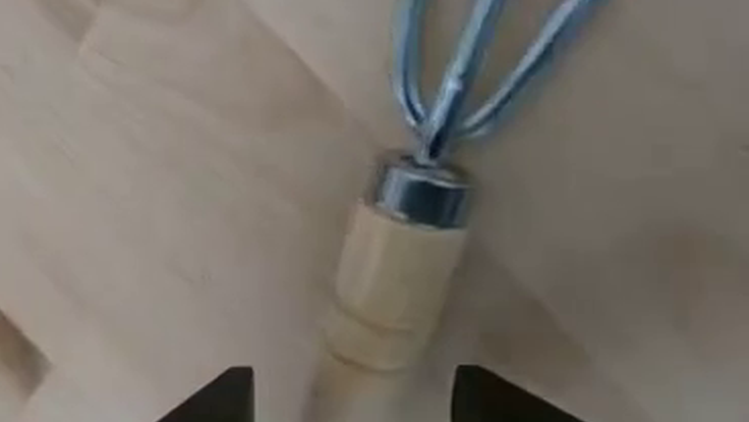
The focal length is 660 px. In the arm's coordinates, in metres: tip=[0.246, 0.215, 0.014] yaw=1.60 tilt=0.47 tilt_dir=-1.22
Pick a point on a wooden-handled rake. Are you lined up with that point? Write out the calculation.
Wooden-handled rake: at (377, 296)
Where the gripper would land: (349, 394)
Gap right in the picture ~ 0.004 m
Gap up in the picture ~ 0.019 m
Picture right, in the arm's axes = (cos(yaw), sin(yaw)) = (cos(1.60), sin(1.60)) = (-0.029, 1.000)
Picture up, in the arm's axes = (-sin(yaw), cos(yaw)) = (-1.000, -0.029)
Move = gap right * picture right + gap up * picture up = 0.004 * (-0.029, 1.000) + 0.019 * (-1.000, -0.029) = (-0.019, 0.003) m
Target = tip + move = (0.246, 0.215) + (-0.019, 0.003) = (0.227, 0.218) m
Length of the move = sqrt((-0.019)**2 + 0.003**2) = 0.019 m
Lined up (within 0.02 m)? 0.019 < 0.02, so yes
